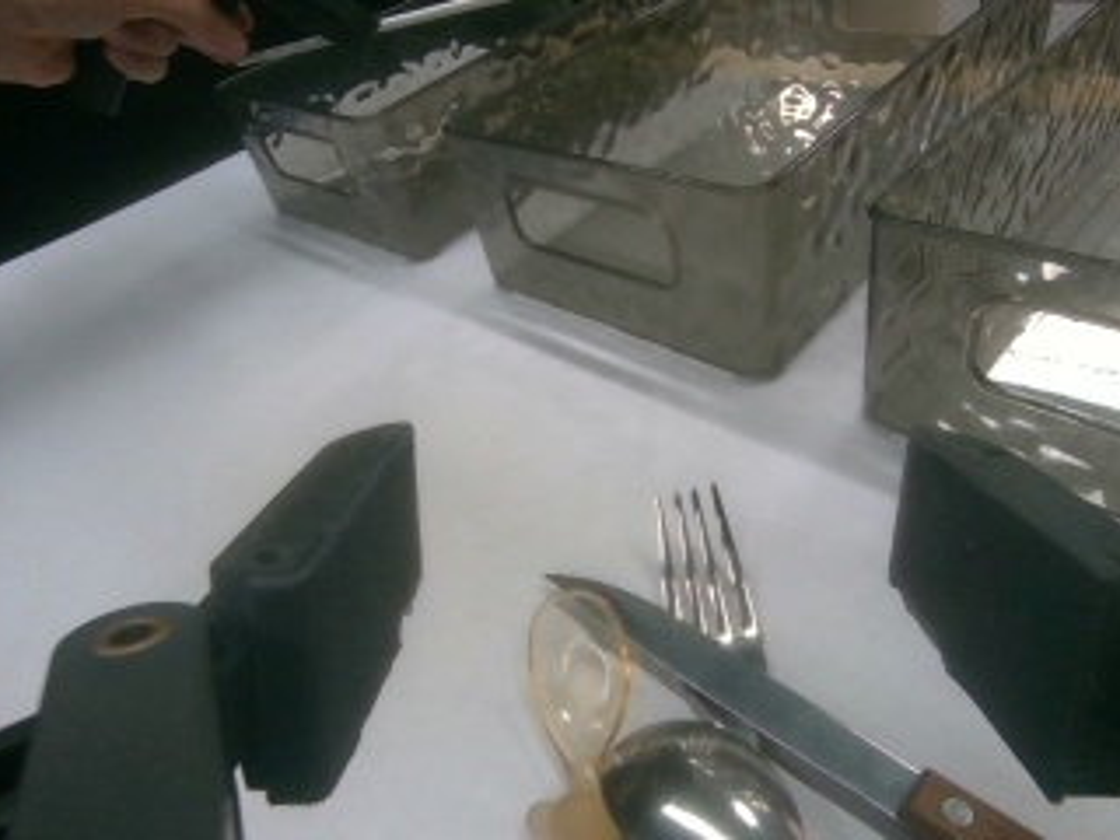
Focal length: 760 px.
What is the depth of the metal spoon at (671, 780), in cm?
16.9
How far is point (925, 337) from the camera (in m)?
0.21
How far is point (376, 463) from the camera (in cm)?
8.5
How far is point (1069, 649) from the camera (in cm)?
7.0
